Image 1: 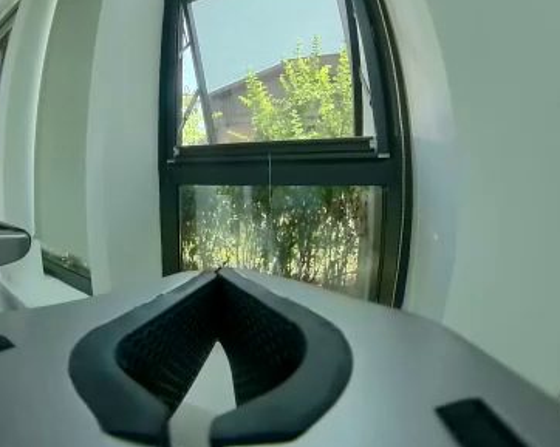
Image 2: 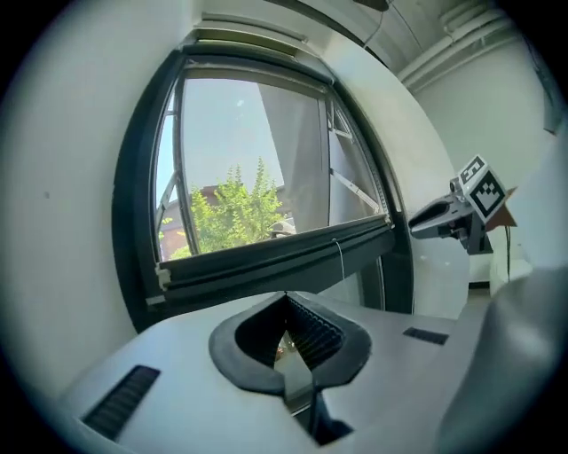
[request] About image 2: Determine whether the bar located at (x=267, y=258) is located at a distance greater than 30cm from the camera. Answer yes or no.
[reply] No
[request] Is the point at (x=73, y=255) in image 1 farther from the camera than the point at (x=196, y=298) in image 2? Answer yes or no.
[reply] Yes
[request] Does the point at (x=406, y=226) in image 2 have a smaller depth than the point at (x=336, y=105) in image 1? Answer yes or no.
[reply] Yes
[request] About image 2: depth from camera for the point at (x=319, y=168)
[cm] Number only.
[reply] 67.2
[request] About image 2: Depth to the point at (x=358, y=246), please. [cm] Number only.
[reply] 33.1
